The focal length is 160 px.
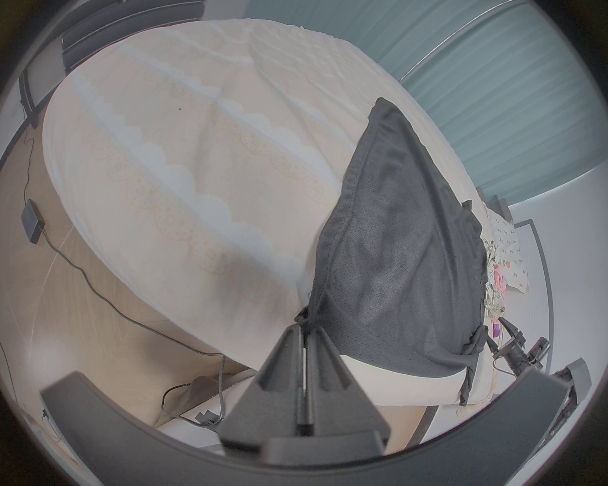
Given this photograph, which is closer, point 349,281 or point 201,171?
point 201,171

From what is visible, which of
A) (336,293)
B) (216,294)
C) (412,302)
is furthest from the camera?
(412,302)

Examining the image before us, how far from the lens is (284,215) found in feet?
0.335

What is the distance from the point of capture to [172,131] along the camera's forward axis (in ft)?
0.261

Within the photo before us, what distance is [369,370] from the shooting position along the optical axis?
0.107 m

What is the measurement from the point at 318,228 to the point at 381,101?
0.327 m

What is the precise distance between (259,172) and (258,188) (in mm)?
13

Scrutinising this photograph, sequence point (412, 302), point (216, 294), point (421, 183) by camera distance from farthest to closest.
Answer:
1. point (421, 183)
2. point (412, 302)
3. point (216, 294)

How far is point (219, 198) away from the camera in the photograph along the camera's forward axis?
0.287 feet

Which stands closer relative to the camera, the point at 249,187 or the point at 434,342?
the point at 249,187

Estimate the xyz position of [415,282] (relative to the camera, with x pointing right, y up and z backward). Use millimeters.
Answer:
(115, -40, -146)

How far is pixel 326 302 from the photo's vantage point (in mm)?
101

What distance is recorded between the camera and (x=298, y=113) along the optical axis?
0.137 m

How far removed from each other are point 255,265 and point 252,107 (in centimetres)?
13.1

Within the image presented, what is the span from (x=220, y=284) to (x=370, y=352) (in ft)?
0.382

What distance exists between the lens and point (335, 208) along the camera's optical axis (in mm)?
119

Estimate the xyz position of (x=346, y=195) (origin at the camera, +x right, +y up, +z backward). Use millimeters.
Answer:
(34, 38, -126)

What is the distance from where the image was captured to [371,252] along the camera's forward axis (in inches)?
4.77

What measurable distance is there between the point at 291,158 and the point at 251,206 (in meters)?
0.050

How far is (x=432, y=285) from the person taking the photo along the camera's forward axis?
0.519 ft

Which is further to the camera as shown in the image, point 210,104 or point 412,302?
point 412,302

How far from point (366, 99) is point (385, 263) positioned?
1.056 ft

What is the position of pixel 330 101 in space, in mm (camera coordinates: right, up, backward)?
(36, 186, -172)
